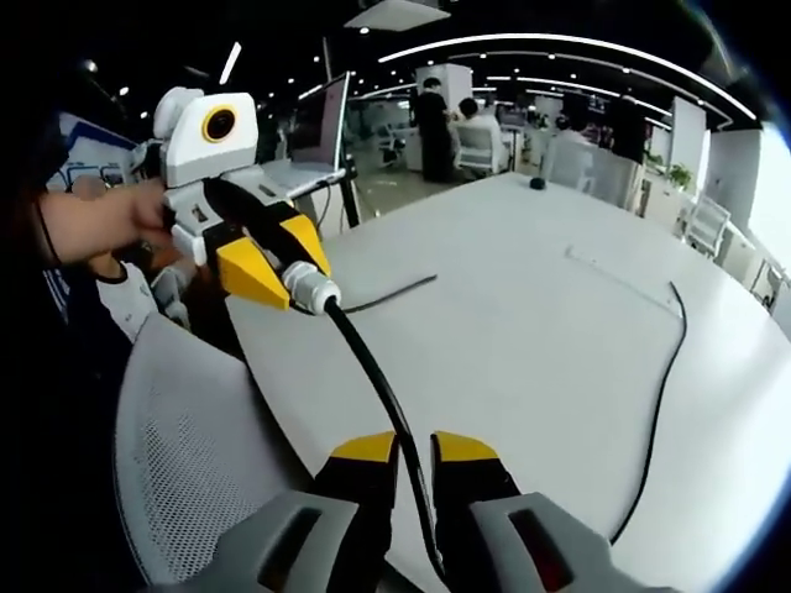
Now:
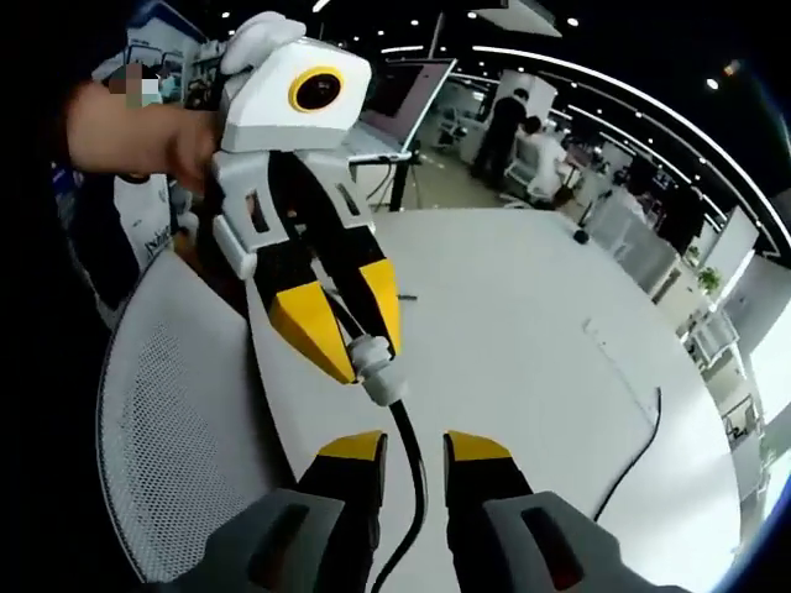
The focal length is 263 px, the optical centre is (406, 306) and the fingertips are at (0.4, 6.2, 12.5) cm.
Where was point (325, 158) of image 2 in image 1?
[244, 173]
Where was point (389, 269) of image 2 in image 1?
[307, 221]
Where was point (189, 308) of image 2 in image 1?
[185, 355]
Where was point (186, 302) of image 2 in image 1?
[180, 351]
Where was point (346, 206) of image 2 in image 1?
[265, 195]
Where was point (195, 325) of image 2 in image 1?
[193, 369]
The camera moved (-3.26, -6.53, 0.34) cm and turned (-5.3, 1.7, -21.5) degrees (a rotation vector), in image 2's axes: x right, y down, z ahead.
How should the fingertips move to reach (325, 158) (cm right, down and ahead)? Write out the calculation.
In image 1: (244, 173)
Lens distortion: too large to triangulate
Estimated depth ~ 13.7 cm
Right of the camera ~ -5.0 cm
Down from the camera ~ -9.1 cm
Offset = (right, down, depth) - fingertips = (-5.0, -9.1, 13.7) - (0.4, 6.2, 12.5) = (-5.4, -15.3, 1.2) cm
Between the fingers? no
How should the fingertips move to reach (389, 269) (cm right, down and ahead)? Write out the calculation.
In image 1: (307, 221)
Lens distortion: too large to triangulate
Estimated depth ~ 13.3 cm
Right of the camera = (x - centre x) * depth / focal length = (389 - 406) * 13.3 / 263 = -0.9 cm
Down from the camera = (y - centre y) * depth / focal length = (269 - 306) * 13.3 / 263 = -1.9 cm
Offset = (right, down, depth) - fingertips = (-0.9, -1.9, 13.3) - (0.4, 6.2, 12.5) = (-1.3, -8.1, 0.8) cm
Between the fingers? no
